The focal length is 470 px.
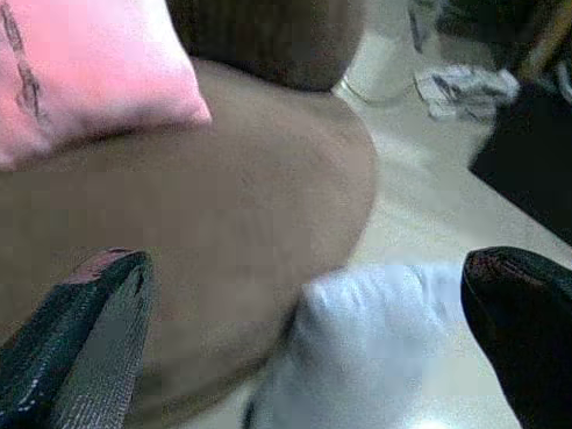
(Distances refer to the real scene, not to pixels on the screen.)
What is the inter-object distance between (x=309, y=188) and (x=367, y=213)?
111 millimetres

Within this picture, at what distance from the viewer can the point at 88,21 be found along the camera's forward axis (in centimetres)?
52.4

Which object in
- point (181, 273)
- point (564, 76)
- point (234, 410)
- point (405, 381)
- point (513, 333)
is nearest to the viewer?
point (513, 333)

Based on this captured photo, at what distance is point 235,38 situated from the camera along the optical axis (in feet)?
2.665

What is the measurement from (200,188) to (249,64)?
361 mm

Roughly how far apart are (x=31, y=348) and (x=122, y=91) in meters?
0.535

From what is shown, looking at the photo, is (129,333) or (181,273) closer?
(129,333)

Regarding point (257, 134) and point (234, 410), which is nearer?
point (257, 134)

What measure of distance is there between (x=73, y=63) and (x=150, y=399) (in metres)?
0.384

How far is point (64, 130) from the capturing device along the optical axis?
53.2 centimetres

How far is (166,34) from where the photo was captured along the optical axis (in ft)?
1.960

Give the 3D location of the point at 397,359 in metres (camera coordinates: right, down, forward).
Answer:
(0.132, 0.174, 0.565)

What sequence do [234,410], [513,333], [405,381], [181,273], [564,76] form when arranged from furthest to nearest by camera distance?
[564,76], [234,410], [405,381], [181,273], [513,333]

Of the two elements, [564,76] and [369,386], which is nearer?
[369,386]

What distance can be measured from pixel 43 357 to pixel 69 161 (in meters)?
0.541

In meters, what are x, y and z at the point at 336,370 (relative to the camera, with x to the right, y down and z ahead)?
(0.058, 0.180, 0.542)

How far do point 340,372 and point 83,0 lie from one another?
1.676 feet

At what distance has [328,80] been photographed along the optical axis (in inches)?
33.00

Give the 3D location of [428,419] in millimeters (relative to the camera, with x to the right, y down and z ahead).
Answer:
(259, 374, 861)

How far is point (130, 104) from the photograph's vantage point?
1.835 ft

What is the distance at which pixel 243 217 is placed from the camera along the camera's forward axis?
55.8 centimetres

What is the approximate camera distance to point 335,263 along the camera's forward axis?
0.605 meters

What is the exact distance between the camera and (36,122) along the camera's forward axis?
510 mm
